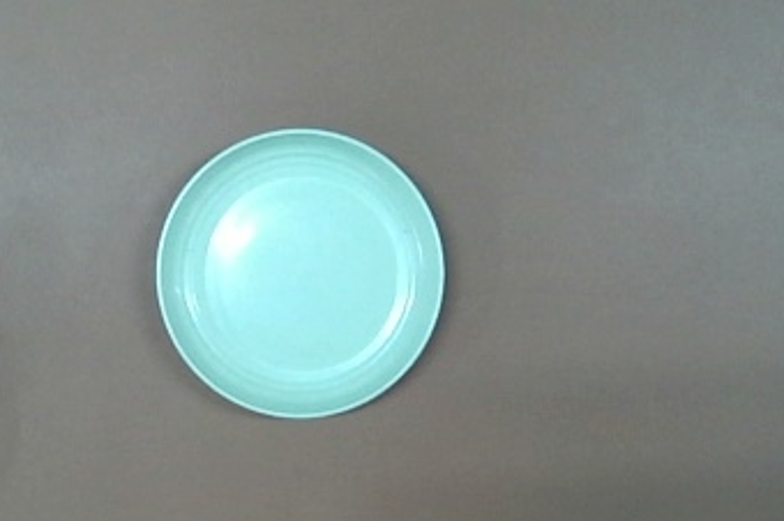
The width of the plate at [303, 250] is 19.8 centimeters.
